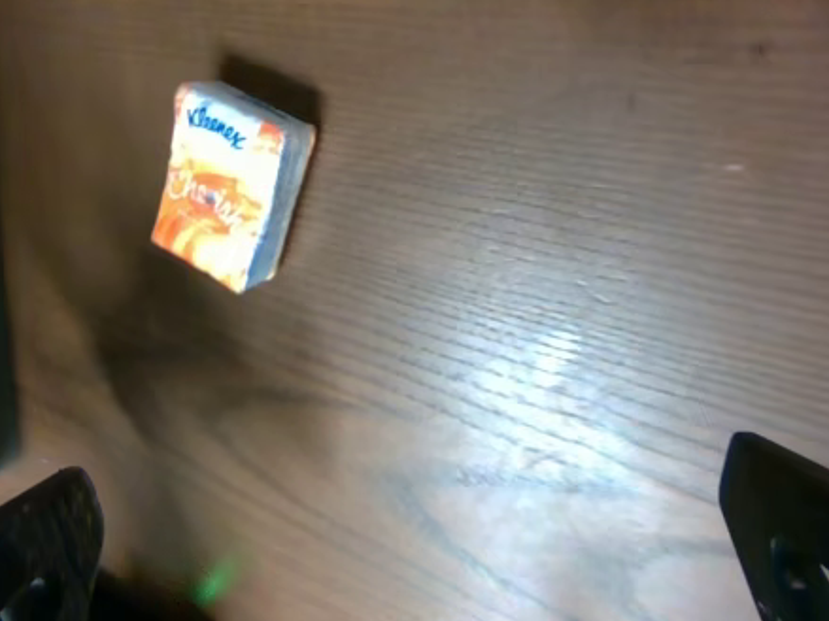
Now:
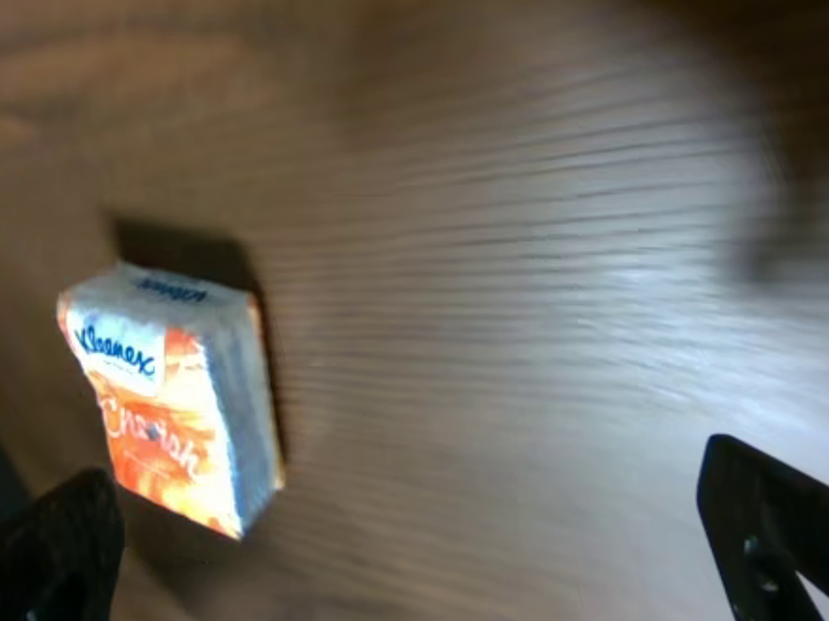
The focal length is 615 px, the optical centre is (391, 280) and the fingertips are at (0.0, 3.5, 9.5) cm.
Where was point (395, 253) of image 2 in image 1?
[421, 123]
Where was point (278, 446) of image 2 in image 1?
[283, 246]
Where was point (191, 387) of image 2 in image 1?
[265, 165]
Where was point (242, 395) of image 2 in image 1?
[286, 190]
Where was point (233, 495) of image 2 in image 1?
[251, 258]
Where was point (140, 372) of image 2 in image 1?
[231, 146]
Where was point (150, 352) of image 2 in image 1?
[245, 133]
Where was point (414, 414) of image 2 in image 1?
[389, 237]
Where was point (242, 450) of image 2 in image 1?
[271, 227]
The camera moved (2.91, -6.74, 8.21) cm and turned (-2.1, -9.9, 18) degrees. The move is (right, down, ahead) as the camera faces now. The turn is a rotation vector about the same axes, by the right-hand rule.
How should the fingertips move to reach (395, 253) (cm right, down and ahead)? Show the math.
Match in image 1: (421, 123)
Lens distortion: small
Corrected for the turn = (421, 123) rotated by (2.1, 9.9, -18) degrees = (473, 78)
Parallax in y = 78 − 253 = -175 px
Pixels from centre = 78 − 280 = -202 px
Depth = (focal length × move down − pixels from centre × move ahead) ÷ parallax = (615 × (-6.74) − (-202) × 8.21) ÷ (-175) = (-4145.1 − (-1658.42)) ÷ (-175) = -2486.68 ÷ (-175) = 14.2 cm
Right of the camera = (x − centre x) × depth ÷ focal length = (395 − 391) × 14.2 ÷ 615 = 0.1 cm
Down from the camera = (y − centre y) × depth ÷ focal length = (253 − 280) × 14.2 ÷ 615 = -0.6 cm
Offset = (right, down, depth) − fingertips = (0.1, -0.6, 14.2) − (0.0, 3.5, 9.5) = (0.1, -4.1, 4.7) cm
Between the fingers? no
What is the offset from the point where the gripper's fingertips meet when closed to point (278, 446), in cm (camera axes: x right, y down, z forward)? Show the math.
Match in image 1: (283, 246)
Lens distortion: small
Corrected for the turn = (283, 246) rotated by (2.1, 9.9, -18) degrees = (380, 243)
Parallax in y = 243 − 446 = -203 px
Pixels from centre = 243 − 280 = -37 px
Depth = (focal length × move down − pixels from centre × move ahead) ÷ parallax = (615 × (-6.74) − (-37) × 8.21) ÷ (-203) = (-4145.1 − (-303.77)) ÷ (-203) = -3841.33 ÷ (-203) = 18.9 cm
Right of the camera = (x − centre x) × depth ÷ focal length = (278 − 391) × 18.9 ÷ 615 = -3.5 cm
Down from the camera = (y − centre y) × depth ÷ focal length = (446 − 280) × 18.9 ÷ 615 = 5.1 cm
Offset = (right, down, depth) − fingertips = (-3.5, 5.1, 18.9) − (0.0, 3.5, 9.5) = (-3.5, 1.6, 9.4) cm
Between the fingers? no
